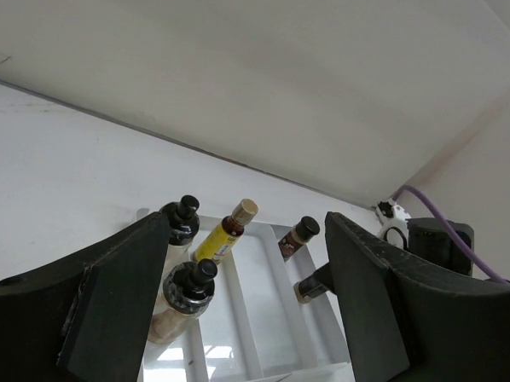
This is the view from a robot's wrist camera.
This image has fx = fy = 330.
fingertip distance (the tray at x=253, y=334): 16.5 inches
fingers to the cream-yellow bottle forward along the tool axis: 6.5 inches
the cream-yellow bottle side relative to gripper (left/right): left
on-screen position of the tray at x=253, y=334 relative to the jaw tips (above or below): below
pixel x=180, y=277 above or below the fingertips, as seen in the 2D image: below
